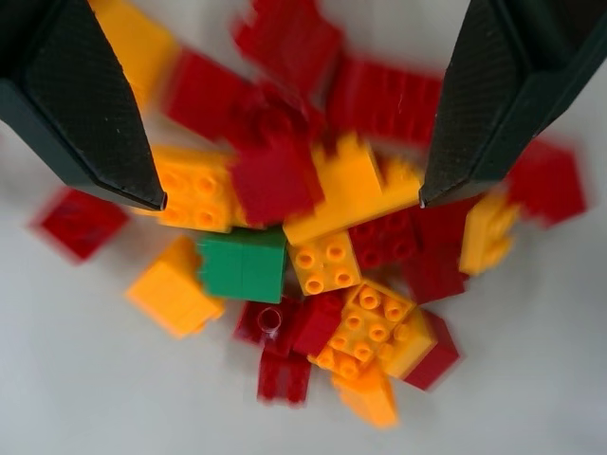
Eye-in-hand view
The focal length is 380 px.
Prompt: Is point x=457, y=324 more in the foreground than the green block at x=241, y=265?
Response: No.

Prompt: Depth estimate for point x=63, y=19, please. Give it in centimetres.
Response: 6.5 centimetres.

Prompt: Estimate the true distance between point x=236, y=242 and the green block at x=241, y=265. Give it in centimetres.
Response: 1.1 centimetres.

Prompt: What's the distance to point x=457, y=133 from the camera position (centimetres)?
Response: 7.6 centimetres.

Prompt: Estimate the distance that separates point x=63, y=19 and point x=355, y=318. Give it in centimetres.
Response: 15.6 centimetres.

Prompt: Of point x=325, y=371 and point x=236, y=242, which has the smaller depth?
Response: Point x=236, y=242.

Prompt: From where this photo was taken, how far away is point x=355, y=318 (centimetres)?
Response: 18.1 centimetres.

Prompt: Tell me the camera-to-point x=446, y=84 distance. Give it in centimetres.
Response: 8.3 centimetres.

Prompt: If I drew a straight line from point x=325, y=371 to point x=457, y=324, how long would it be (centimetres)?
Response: 8.2 centimetres.

